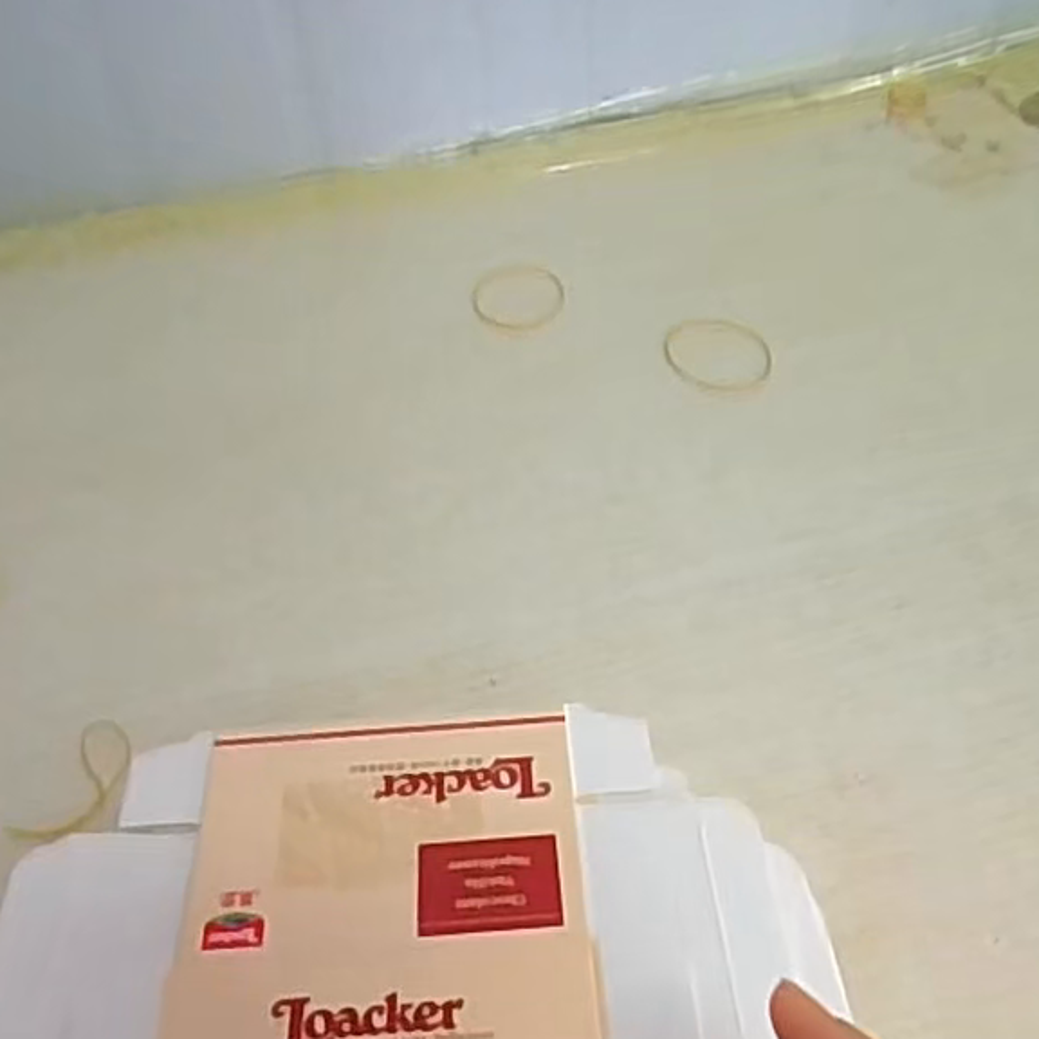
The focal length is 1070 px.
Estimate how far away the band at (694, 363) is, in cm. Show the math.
Edges: (663, 353), (771, 353)
Real size ≈ 5.1 cm
Apparent size = 771 − 663 = 108 px
Distance from the camera = focal length × real size / apparent size = 1070 × 5.1 / 108 = 50.5 cm
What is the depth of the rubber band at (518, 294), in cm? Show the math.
Edges: (471, 298), (565, 298)
Real size ≈ 4.7 cm
Apparent size = 565 − 471 = 94 px
Distance from the camera = focal length × real size / apparent size = 1070 × 4.7 / 94 = 53.5 cm
